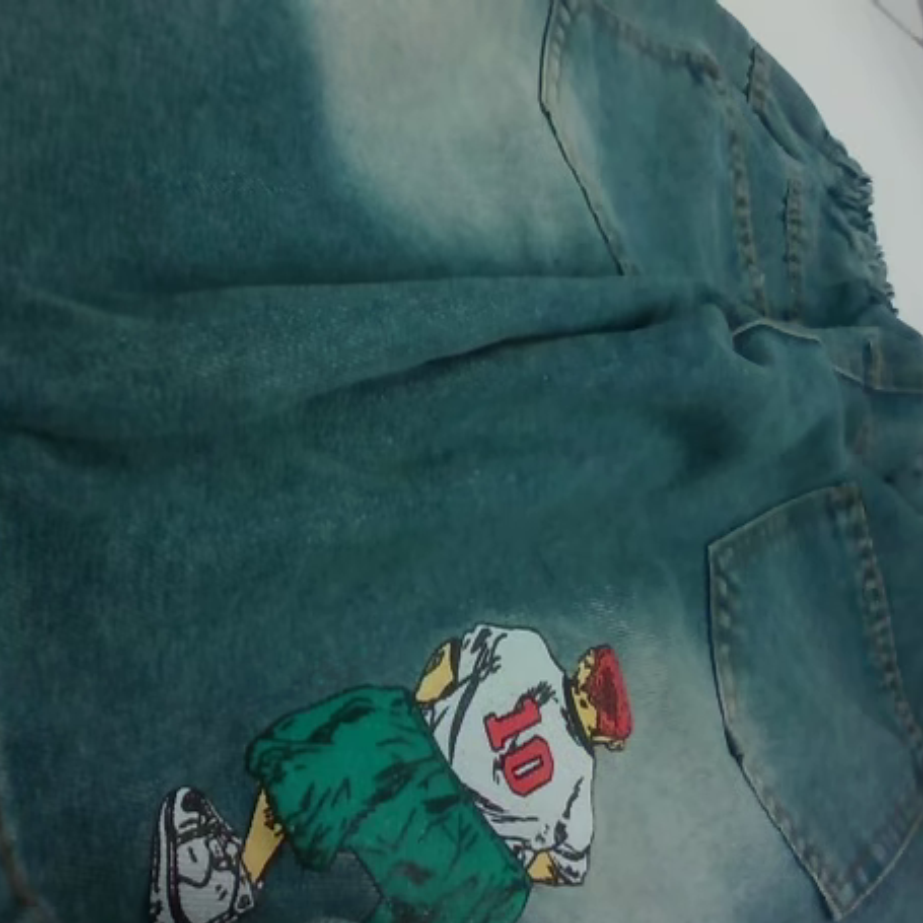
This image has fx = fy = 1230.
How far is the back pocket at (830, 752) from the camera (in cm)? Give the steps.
Actual size ≈ 11.7 cm
Endpoints: (765, 513), (869, 891)
Size in pixels = √((869 - 765)² + (891 - 513)²) = 392 px
Distance = focal length × actual size / size in pixels = 1230 × 11.7 / 392 = 36.7 cm
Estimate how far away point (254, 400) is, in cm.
22.0
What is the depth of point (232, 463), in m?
0.221
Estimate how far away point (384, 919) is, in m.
0.213
